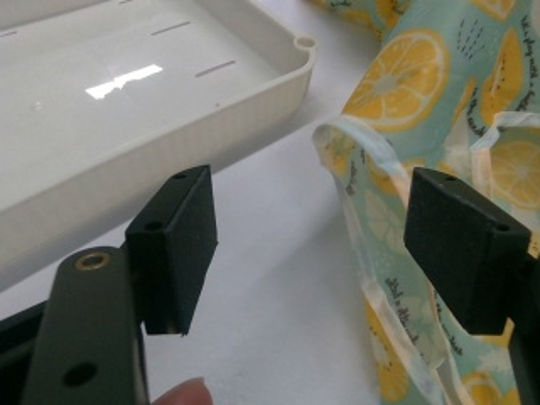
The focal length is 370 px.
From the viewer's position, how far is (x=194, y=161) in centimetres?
22.2

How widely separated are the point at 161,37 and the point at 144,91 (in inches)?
2.55

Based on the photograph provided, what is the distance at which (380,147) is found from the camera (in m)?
0.132

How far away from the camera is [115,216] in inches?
7.94

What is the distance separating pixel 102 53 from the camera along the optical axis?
0.279 m

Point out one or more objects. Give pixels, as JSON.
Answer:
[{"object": "bag", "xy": [469, 93]}]

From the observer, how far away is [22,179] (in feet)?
0.695

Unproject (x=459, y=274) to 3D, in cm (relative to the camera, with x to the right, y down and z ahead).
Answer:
(4.3, 1.6, 8.1)

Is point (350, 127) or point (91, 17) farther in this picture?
point (91, 17)

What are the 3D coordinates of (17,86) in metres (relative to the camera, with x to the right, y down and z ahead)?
(-0.170, -0.078, 0.253)

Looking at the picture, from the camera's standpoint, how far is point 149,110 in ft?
0.818

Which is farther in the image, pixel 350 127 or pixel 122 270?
pixel 350 127

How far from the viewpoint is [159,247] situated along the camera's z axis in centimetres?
7.6

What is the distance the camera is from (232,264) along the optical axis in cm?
19.2

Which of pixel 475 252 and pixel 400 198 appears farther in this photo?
pixel 400 198

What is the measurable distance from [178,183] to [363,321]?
12.5 centimetres

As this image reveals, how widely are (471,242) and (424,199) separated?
0.020 meters

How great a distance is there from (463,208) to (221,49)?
0.840 ft
